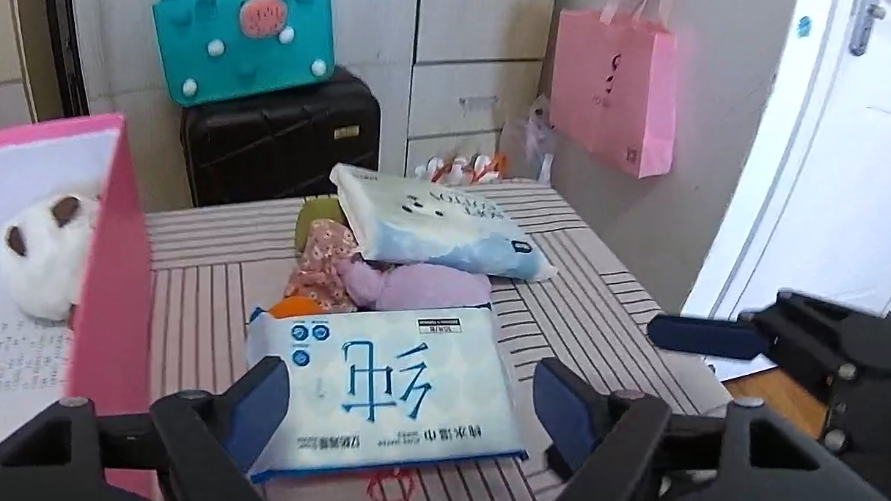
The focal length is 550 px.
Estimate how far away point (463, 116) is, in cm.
128.1
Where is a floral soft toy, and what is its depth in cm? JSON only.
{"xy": [323, 265], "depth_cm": 30.8}
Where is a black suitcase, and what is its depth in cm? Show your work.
Pixel: (282, 147)
Edges: (186, 169), (380, 118)
Span in the image = sqrt((380 - 186)**2 + (169 - 118)**2) = 201 px
Physical span ~ 35.4 cm
Depth = focal length * physical span / span in the image = 550 * 35.4 / 201 = 96.9 cm
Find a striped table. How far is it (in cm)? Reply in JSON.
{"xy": [579, 287], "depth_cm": 37.9}
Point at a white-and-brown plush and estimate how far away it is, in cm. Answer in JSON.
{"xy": [44, 257], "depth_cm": 26.1}
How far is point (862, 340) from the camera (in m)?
0.16
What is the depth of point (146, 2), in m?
0.88
